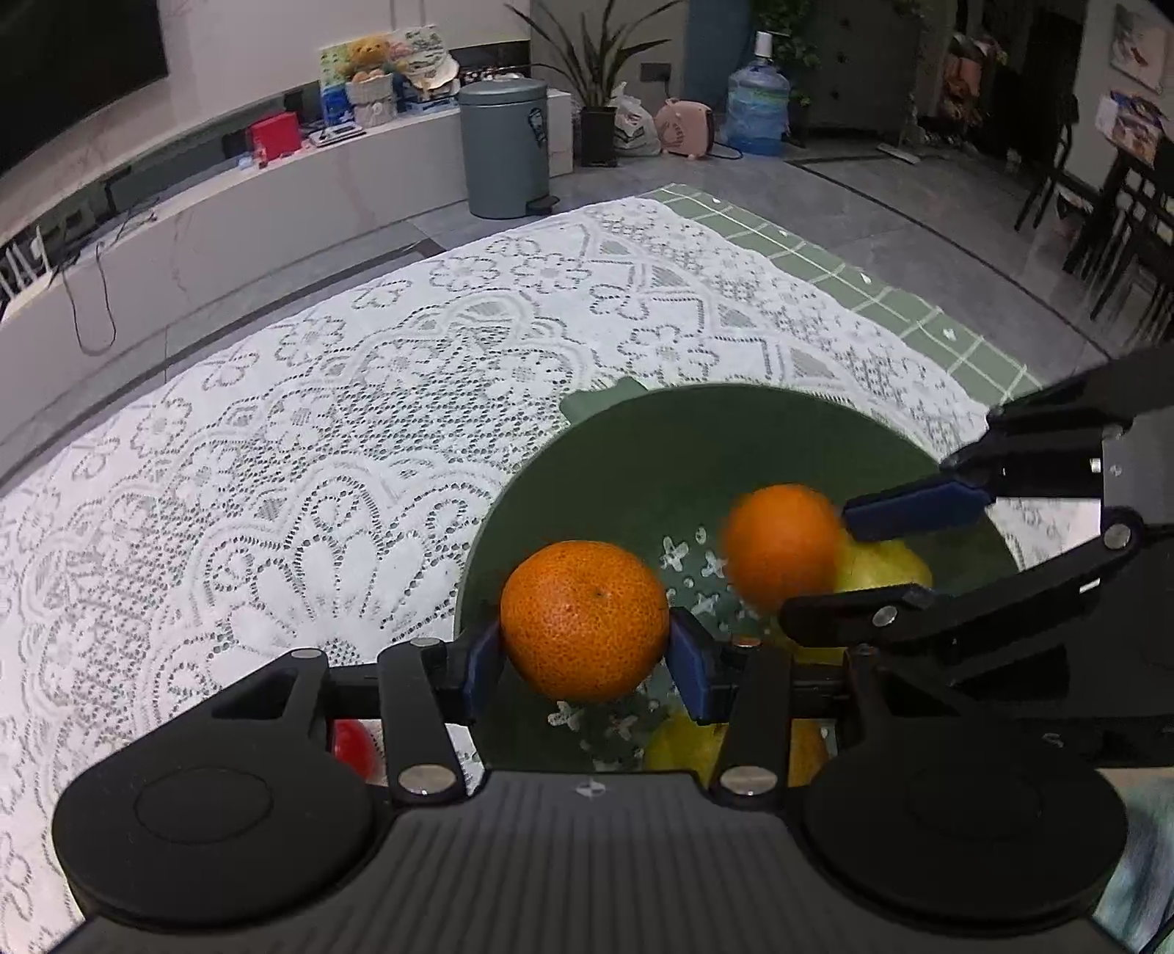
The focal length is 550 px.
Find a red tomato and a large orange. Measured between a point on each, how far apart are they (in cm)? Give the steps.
Red tomato: pixel (352, 740), depth ≈ 18.0 cm
Large orange: pixel (585, 610), depth ≈ 12.9 cm
Difference across the image ≈ 11.2 cm
Depth difference = 18.0 − 12.9 = 5.1 cm
Straight-line distance = √(difference across the image² + depth difference²) = √(11.2² + 5.1²) = 12.3 cm
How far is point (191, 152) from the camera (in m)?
1.086
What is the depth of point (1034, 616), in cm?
8.1
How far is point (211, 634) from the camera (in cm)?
22.4
